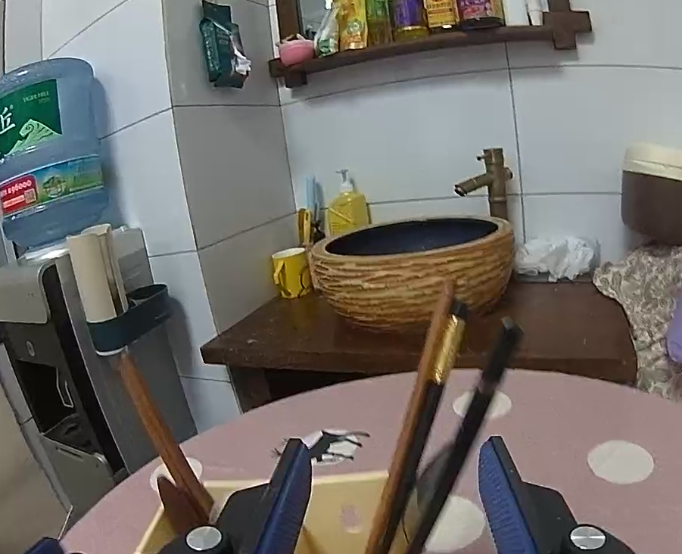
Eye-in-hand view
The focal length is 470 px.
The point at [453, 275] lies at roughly 71.6 centimetres from the camera.
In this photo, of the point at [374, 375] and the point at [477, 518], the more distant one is the point at [374, 375].
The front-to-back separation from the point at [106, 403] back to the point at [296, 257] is 25.3 centimetres.
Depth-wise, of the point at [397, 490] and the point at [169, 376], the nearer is the point at [397, 490].
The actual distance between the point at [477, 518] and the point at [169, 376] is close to 86.4 centimetres.
